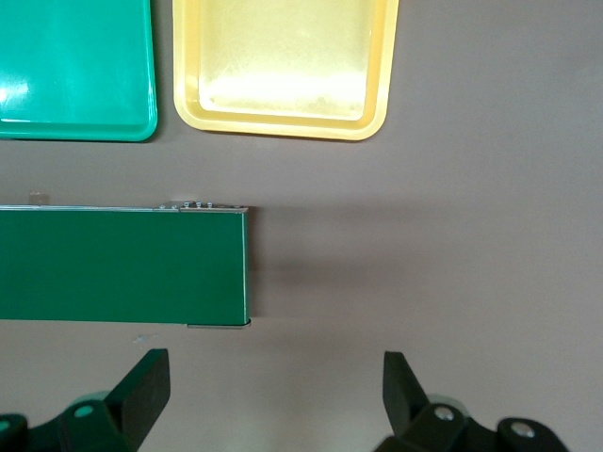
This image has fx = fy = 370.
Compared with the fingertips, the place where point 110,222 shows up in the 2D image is higher.
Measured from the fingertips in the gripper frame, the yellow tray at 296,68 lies 0.004 metres right, 0.228 metres up and 0.332 metres forward.
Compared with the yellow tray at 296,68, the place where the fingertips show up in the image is lower.
